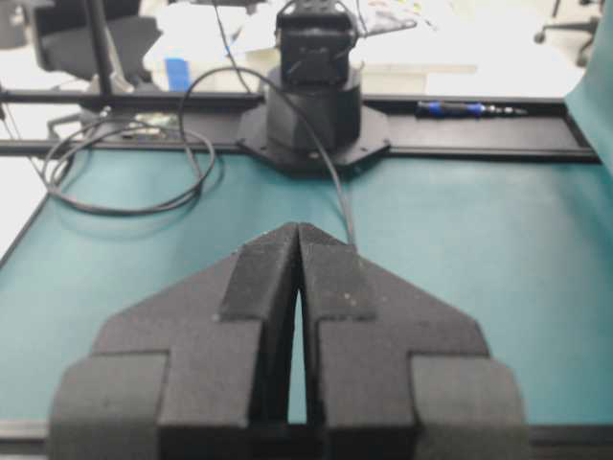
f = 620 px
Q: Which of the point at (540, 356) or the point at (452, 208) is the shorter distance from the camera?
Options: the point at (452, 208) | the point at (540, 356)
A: the point at (540, 356)
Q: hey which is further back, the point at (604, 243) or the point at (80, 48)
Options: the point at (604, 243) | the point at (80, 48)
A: the point at (80, 48)
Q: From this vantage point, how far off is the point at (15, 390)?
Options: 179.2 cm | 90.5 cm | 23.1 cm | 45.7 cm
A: 45.7 cm
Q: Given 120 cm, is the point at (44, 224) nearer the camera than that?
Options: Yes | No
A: Yes
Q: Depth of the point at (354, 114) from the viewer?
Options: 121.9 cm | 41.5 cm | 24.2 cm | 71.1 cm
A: 71.1 cm
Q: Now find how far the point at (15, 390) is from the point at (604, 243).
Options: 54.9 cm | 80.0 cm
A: 54.9 cm
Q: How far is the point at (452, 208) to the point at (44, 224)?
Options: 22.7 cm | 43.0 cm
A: 43.0 cm
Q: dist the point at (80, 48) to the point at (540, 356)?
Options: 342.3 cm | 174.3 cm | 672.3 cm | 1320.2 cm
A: 174.3 cm
